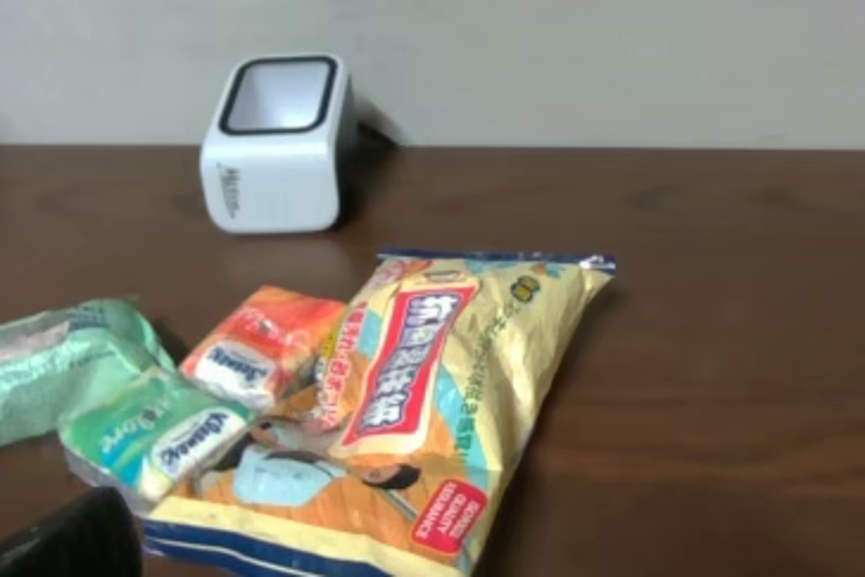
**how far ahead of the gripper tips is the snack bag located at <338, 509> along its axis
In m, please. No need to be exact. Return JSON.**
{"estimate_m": 0.14}

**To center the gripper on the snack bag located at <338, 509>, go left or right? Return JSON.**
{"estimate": "left"}

